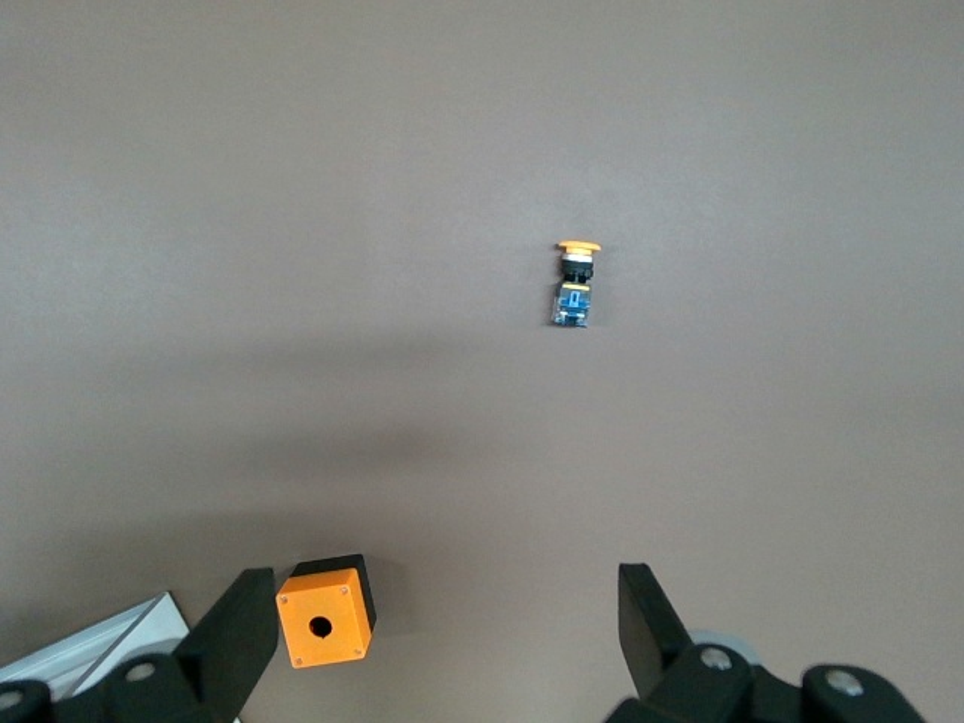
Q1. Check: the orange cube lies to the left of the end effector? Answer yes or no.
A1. yes

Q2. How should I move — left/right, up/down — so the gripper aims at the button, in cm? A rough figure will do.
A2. right 10cm, up 9cm

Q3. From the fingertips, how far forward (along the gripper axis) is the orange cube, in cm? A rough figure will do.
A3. 36cm

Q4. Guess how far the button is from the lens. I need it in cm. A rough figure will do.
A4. 53cm

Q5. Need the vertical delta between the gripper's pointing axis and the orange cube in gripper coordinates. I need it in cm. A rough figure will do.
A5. down 22cm

